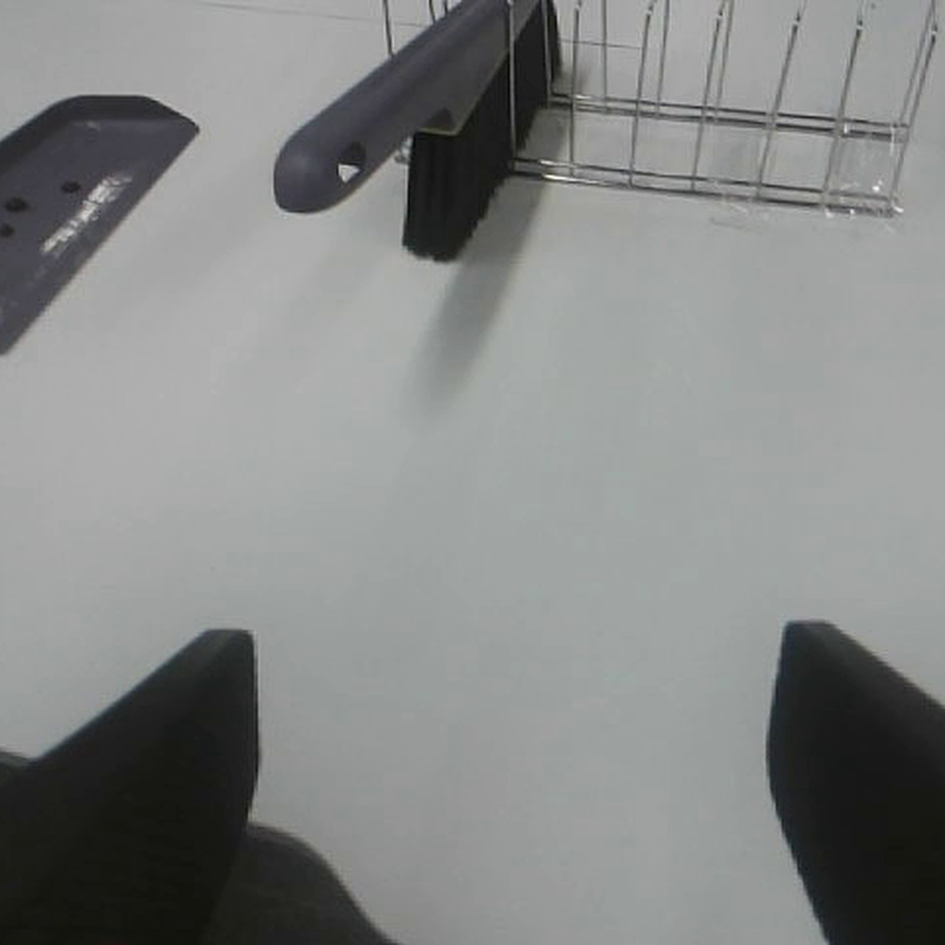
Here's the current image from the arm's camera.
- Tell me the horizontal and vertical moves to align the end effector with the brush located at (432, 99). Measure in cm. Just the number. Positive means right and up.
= -2.6, 5.8
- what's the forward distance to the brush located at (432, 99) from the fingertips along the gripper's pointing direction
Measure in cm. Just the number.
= 33.2
